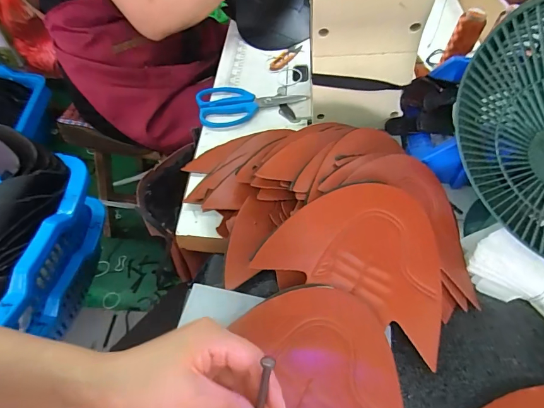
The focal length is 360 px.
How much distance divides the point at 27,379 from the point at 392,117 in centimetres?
51.0

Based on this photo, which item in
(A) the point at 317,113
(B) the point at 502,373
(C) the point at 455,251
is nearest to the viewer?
(B) the point at 502,373

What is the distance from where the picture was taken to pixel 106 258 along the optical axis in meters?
1.25

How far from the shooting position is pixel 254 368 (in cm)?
25.2

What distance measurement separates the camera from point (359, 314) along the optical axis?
347mm

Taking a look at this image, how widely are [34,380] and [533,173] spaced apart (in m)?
0.41

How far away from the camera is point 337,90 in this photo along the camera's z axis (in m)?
0.50

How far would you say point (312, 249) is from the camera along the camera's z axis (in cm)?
36.8

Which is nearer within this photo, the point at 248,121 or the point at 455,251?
the point at 455,251

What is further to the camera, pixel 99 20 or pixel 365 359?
pixel 99 20

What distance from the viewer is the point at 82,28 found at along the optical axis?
2.347ft

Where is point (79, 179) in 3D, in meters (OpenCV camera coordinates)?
(-0.375, -0.048, 0.709)

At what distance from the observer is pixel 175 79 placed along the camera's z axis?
2.638 feet

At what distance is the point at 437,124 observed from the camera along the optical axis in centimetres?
50.1

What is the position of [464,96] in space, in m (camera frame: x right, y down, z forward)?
(0.188, -0.105, 0.357)

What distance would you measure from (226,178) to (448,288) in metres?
0.28

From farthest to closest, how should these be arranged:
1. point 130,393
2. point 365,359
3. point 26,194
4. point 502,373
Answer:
point 26,194
point 502,373
point 365,359
point 130,393

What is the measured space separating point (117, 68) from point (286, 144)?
502 millimetres

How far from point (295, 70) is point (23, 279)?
22.85 inches

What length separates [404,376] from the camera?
0.35 metres

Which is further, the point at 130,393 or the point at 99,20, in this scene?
the point at 99,20

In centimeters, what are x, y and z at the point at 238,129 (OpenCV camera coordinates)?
(-5.2, -11.8, 57.4)

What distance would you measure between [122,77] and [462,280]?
2.353 ft
